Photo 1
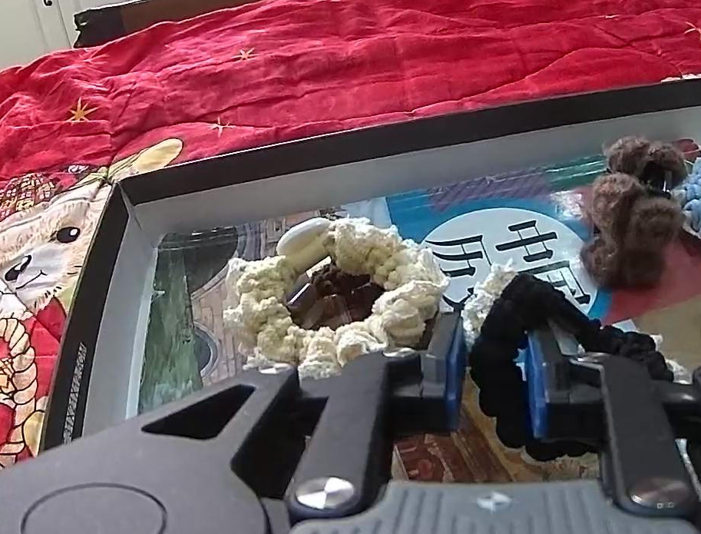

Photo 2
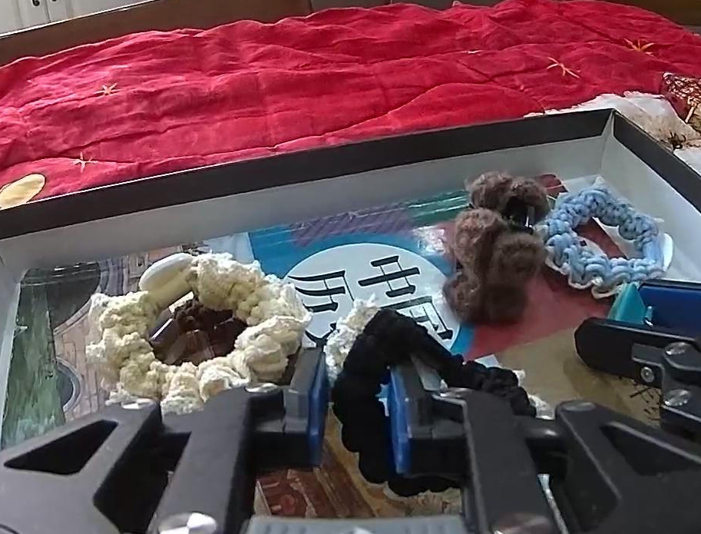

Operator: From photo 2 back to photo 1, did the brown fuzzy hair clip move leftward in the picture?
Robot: no
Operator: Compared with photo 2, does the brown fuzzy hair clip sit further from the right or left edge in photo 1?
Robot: left
